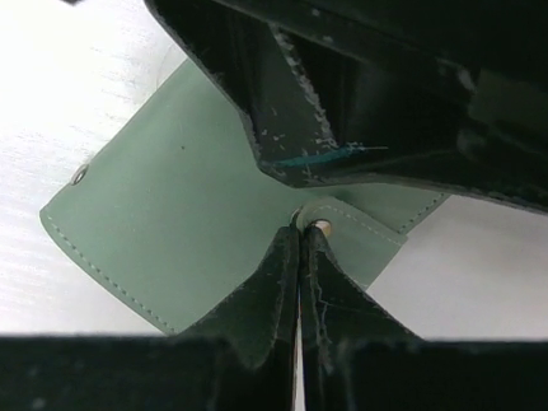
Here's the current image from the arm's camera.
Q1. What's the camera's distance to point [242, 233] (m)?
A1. 0.158 m.

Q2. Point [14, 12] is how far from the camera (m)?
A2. 0.139 m.

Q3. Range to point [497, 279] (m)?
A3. 0.187 m.

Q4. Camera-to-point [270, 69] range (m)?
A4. 0.101 m.

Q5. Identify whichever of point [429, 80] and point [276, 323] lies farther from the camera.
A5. Point [276, 323].

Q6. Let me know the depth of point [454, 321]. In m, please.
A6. 0.191 m.

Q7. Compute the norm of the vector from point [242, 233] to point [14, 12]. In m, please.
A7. 0.082 m.

